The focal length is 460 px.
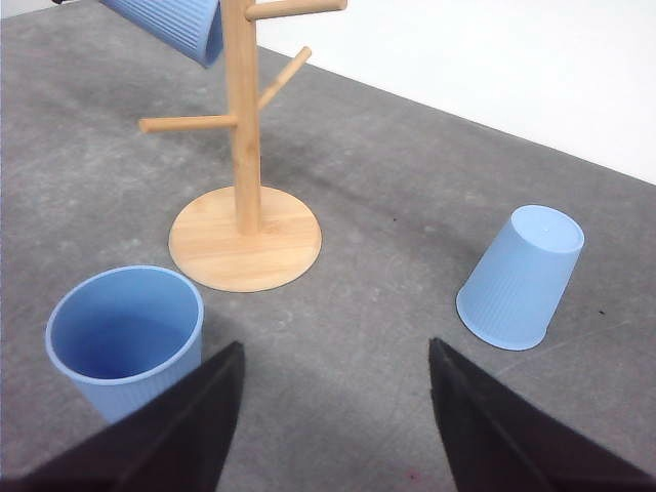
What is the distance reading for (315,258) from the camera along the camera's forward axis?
1.503 ft

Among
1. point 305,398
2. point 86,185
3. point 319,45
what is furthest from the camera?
point 319,45

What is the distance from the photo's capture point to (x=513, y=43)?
630mm

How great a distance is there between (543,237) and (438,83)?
0.428m

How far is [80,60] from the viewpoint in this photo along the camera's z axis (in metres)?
0.718

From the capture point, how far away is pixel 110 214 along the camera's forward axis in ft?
1.571

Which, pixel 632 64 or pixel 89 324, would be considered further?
pixel 632 64

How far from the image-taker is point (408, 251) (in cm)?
48.6

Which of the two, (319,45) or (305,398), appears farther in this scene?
(319,45)

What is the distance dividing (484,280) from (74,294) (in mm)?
306

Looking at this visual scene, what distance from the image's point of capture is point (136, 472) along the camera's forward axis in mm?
69

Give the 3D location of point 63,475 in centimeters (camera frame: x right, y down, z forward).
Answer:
(-4.0, 3.4, 6.8)

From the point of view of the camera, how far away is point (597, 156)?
25.70 inches

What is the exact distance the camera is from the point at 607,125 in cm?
62.5

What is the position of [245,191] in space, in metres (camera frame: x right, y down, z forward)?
(-0.084, -0.049, 0.425)

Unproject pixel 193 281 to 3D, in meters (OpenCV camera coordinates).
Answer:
(-0.132, 0.034, 0.427)

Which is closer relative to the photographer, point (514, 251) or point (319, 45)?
point (514, 251)

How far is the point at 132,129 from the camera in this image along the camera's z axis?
0.596 m

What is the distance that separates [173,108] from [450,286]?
0.450 meters

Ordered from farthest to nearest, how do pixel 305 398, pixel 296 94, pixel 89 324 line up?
pixel 296 94 → pixel 305 398 → pixel 89 324

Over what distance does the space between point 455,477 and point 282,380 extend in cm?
27.3

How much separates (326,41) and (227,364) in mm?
751

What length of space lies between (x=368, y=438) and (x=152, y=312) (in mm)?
178
